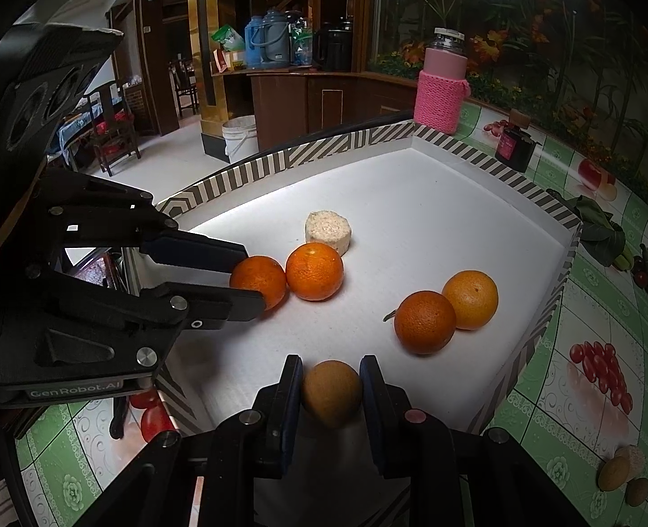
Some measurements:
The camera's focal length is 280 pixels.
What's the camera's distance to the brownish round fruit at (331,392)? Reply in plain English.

From the lens, the brownish round fruit at (331,392) is about 9.8cm away.

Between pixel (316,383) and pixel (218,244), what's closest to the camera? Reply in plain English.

From the camera's viewpoint, the closer of pixel (316,383) and pixel (218,244) is pixel (316,383).

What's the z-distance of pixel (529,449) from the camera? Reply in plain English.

From the lens, pixel (529,449) is about 8.8cm away.

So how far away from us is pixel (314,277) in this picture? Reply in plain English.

Looking through the camera, pixel (314,277) is about 14.0cm away.

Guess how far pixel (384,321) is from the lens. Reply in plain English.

Looking through the camera, pixel (384,321) is about 14.5cm away.

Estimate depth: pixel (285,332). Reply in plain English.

Relative to the camera, pixel (285,332) sits at a depth of 14.0cm.

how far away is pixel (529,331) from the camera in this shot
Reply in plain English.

Pixel (529,331) has a depth from the camera of 12.6cm.

